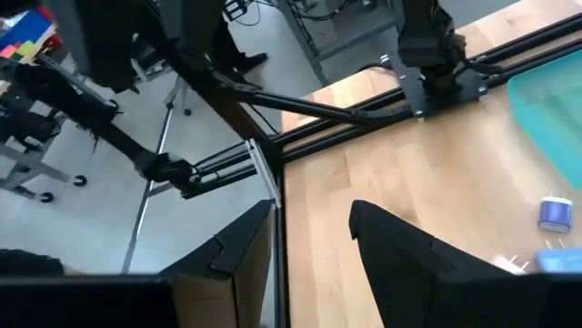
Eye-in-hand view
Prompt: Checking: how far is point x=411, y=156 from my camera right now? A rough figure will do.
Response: 0.53 metres

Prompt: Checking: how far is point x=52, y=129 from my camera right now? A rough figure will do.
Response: 3.13 metres

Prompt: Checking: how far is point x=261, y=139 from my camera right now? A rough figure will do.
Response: 0.61 metres

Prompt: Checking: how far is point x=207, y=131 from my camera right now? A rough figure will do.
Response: 2.48 metres

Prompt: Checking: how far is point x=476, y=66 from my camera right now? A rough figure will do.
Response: 0.53 metres

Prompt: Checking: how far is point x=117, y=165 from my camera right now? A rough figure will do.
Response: 2.93 metres

